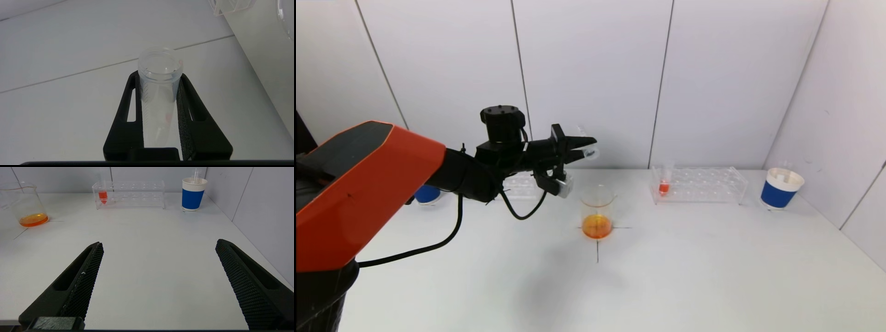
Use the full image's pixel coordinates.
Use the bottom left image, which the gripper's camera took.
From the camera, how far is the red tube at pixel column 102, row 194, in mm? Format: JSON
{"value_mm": 499}
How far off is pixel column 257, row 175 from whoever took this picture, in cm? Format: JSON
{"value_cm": 33.9}
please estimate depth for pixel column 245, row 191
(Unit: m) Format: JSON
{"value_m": 0.381}
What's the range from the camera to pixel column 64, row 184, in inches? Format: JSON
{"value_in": 25.4}
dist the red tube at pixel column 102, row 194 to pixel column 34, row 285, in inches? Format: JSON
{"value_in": 13.7}
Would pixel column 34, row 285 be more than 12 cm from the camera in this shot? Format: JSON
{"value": true}
